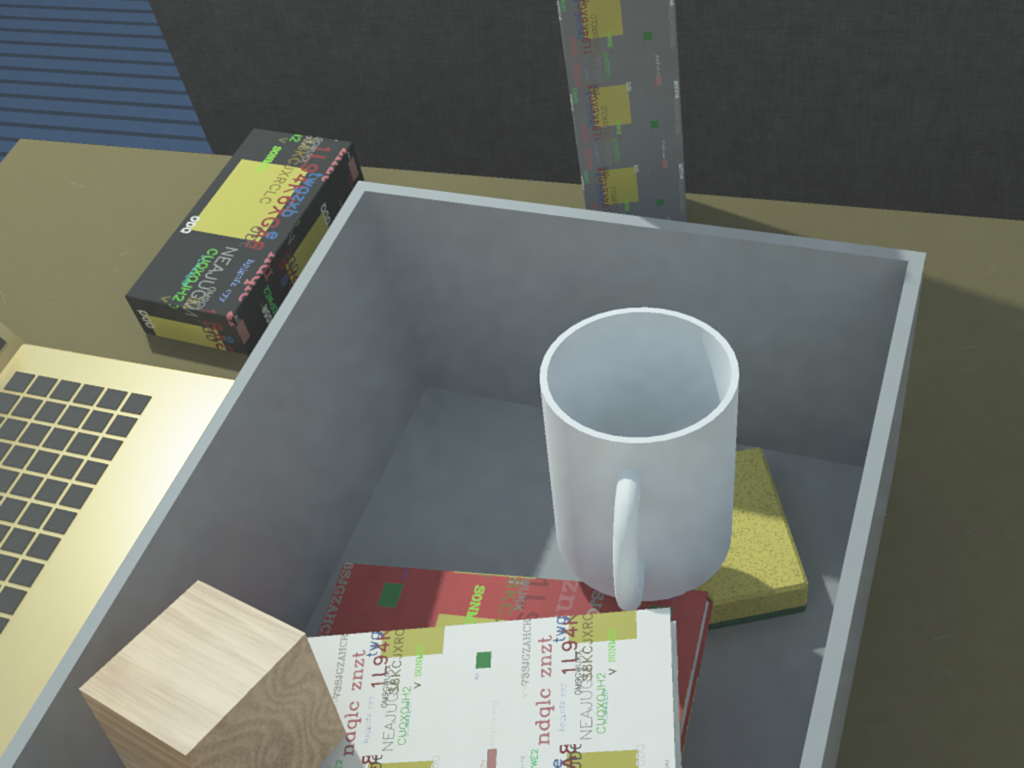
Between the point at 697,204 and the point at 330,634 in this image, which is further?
the point at 697,204

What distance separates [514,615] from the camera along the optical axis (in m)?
0.609

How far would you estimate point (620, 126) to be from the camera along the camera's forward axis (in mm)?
615

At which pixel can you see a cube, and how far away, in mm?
(215, 691), 456 mm

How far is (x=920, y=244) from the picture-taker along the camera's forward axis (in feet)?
2.665

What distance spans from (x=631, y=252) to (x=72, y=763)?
1.165 feet

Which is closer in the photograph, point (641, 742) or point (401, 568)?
point (641, 742)

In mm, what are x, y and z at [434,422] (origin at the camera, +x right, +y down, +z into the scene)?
(-49, 24, 772)

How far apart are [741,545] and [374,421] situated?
22.7 cm

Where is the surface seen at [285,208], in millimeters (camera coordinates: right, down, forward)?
(-162, -125, 874)

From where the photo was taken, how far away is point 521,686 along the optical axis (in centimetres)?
49.8

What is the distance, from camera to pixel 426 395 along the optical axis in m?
0.787

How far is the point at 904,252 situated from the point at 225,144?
3.065ft

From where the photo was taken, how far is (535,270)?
669mm

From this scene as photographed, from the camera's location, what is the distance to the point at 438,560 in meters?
0.704

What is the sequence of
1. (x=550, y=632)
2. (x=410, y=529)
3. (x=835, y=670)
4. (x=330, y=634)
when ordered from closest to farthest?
(x=835, y=670) → (x=550, y=632) → (x=330, y=634) → (x=410, y=529)

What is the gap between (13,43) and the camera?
9.565 ft

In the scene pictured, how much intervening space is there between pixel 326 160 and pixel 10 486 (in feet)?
1.046
